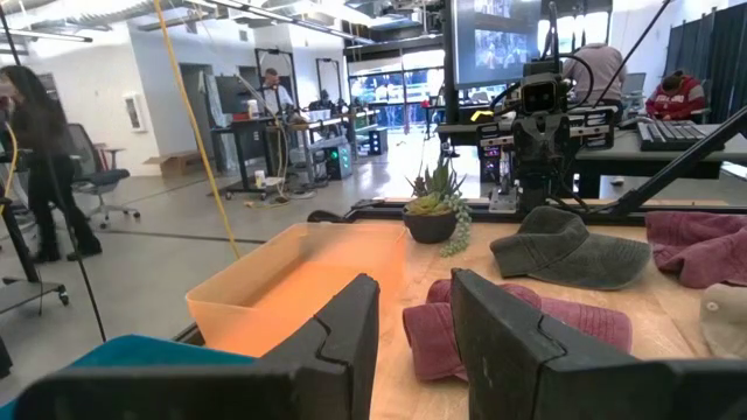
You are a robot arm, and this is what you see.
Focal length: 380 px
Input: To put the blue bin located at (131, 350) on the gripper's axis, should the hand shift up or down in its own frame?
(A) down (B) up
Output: (A) down
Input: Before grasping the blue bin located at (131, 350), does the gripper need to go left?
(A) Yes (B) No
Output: (A) Yes
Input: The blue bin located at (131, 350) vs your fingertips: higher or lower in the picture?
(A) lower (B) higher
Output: (A) lower
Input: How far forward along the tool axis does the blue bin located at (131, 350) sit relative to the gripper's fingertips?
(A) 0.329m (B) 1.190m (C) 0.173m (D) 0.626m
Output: (C) 0.173m
